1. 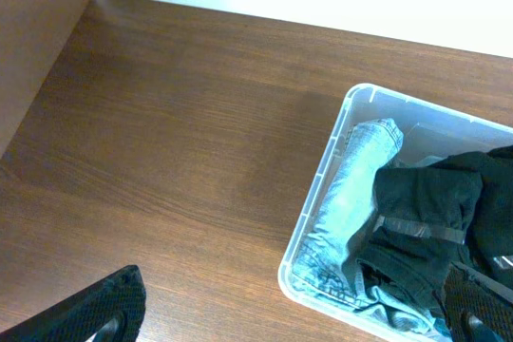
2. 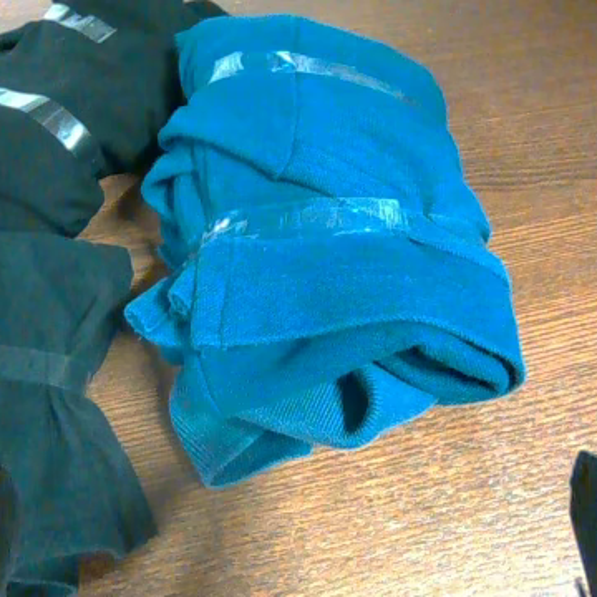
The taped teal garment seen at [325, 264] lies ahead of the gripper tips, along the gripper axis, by 9.5cm.
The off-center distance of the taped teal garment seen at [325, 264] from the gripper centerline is 1.7cm to the right.
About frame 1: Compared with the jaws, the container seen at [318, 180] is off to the right.
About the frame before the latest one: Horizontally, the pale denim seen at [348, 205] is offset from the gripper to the right.
